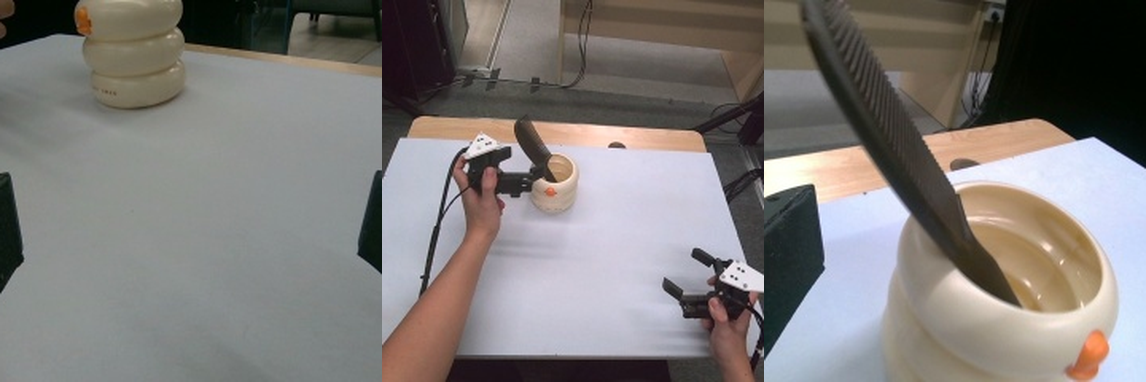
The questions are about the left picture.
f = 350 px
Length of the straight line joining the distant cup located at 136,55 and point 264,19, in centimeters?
191.2 cm
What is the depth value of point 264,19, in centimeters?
196.6 cm
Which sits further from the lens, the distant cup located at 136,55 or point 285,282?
The distant cup located at 136,55
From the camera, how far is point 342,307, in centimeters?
15.6 cm
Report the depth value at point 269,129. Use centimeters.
29.6 cm
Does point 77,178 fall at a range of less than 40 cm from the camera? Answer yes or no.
Yes
